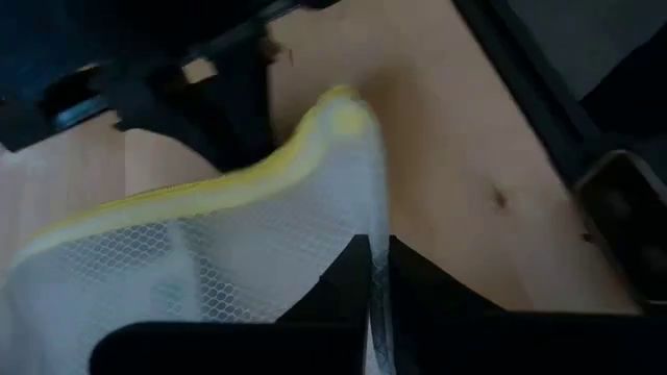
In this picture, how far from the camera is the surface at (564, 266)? around 0.134 meters
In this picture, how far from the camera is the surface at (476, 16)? around 0.178 meters
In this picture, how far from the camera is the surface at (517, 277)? around 0.139 meters
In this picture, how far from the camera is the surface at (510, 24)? around 0.170 meters
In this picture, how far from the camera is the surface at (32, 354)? around 0.210 meters
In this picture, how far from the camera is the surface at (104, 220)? around 0.181 meters
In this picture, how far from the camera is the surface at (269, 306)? around 0.164 meters
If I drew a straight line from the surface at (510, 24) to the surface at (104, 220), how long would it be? around 0.236 meters
